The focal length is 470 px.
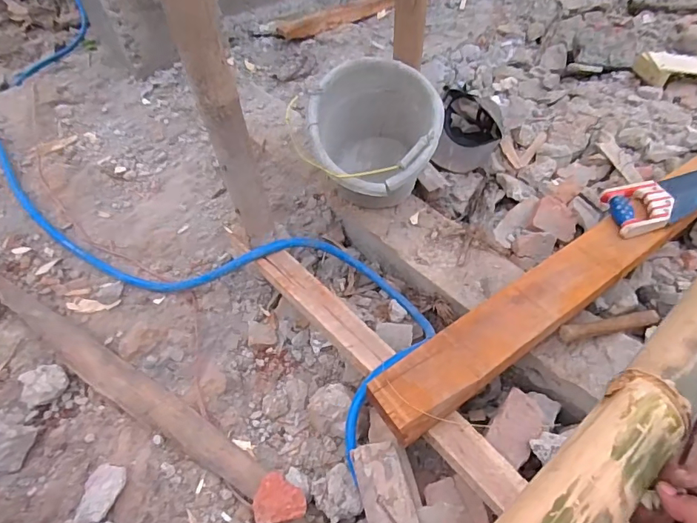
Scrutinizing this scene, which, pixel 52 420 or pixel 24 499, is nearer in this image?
pixel 24 499

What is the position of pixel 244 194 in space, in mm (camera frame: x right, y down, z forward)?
(-175, -115, 837)

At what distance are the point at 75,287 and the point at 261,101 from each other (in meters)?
0.692

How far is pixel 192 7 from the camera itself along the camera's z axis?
2.005 ft

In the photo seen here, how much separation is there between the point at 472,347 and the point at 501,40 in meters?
1.277

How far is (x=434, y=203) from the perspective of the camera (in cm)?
107.8

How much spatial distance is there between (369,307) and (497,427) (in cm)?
35.7

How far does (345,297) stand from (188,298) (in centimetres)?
31.4

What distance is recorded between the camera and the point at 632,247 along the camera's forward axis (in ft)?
2.724

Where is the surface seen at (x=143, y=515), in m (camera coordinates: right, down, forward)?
(-0.286, 0.360, 0.678)

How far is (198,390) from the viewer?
2.635ft

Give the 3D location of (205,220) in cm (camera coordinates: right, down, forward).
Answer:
(-31.8, -9.2, 110.2)

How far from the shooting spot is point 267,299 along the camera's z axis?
0.983 metres

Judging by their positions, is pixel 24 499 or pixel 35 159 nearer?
pixel 24 499

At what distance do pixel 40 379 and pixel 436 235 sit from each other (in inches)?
30.48

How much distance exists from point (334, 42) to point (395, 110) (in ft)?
2.259

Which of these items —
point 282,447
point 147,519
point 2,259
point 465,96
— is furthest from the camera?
point 465,96

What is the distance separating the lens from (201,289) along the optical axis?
3.248ft

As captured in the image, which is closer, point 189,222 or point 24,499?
point 24,499

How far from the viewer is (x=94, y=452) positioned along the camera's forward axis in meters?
0.747

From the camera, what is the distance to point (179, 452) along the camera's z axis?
0.740 m

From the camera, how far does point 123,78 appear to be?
1.454 meters

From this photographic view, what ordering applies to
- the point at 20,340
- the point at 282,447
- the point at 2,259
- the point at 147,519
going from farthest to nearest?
the point at 2,259 → the point at 20,340 → the point at 282,447 → the point at 147,519
